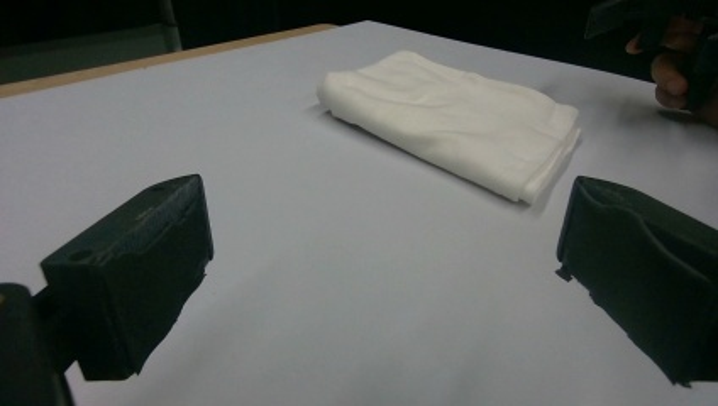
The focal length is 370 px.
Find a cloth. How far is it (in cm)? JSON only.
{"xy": [452, 119], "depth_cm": 27.8}
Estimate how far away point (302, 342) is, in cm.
14.3
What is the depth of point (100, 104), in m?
0.311
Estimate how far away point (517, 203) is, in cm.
23.0
